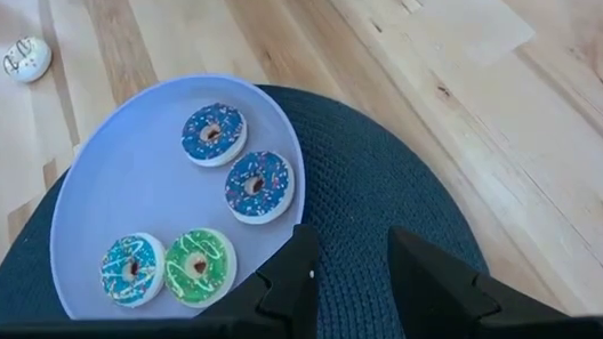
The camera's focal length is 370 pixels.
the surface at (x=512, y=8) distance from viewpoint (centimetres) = 25.5
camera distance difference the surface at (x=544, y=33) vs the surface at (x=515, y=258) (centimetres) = 4.0
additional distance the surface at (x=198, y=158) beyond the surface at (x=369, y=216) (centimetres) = 3.5
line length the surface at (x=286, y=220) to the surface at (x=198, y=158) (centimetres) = 8.3
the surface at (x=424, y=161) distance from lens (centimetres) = 23.7
